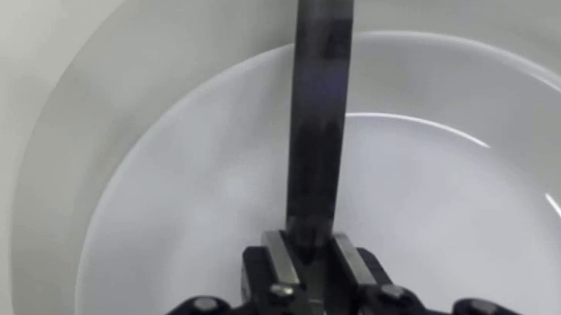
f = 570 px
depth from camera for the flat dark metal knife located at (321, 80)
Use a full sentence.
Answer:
In this image, the depth of the flat dark metal knife located at (321, 80) is roughly 15.9cm.
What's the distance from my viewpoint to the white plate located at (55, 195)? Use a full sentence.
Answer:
Seen from the camera, the white plate located at (55, 195) lies at a depth of 19.0cm.
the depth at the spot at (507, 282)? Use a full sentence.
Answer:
The camera is separated from the spot at (507, 282) by 19.9cm.
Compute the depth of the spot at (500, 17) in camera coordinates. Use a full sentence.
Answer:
Looking through the camera, the spot at (500, 17) is about 17.6cm away.
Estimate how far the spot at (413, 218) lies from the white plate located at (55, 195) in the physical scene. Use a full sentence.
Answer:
The Euclidean distance from the white plate located at (55, 195) to the spot at (413, 218) measures 12.3cm.
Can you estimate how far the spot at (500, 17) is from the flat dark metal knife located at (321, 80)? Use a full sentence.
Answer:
The direct distance between the flat dark metal knife located at (321, 80) and the spot at (500, 17) works out to 5.7cm.
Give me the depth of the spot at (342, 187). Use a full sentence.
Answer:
The z-distance from the camera to the spot at (342, 187) is 19.3cm.
